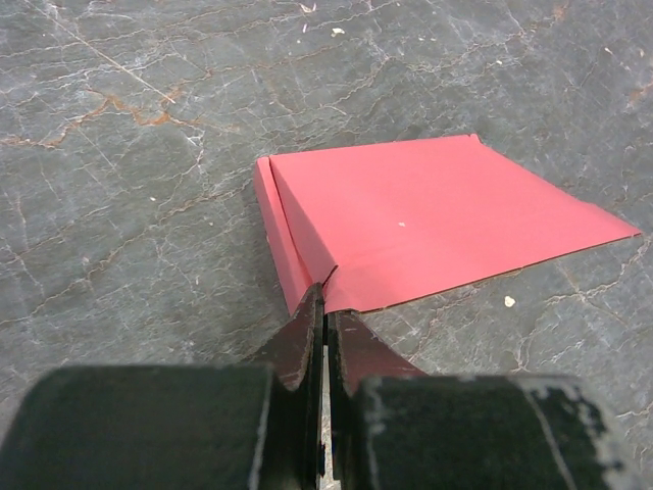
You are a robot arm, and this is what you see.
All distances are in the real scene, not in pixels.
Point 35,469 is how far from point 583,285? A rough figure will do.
29 cm

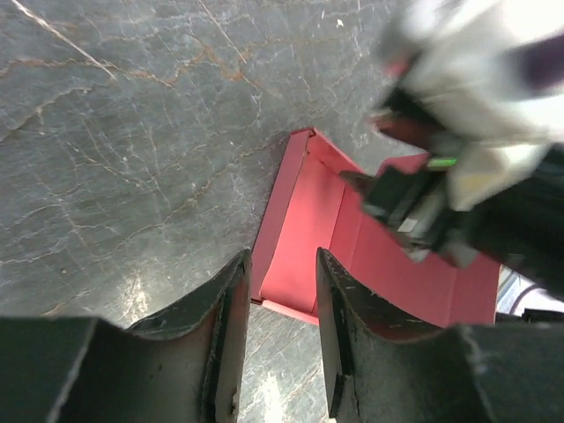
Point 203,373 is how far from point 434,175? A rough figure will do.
11 cm

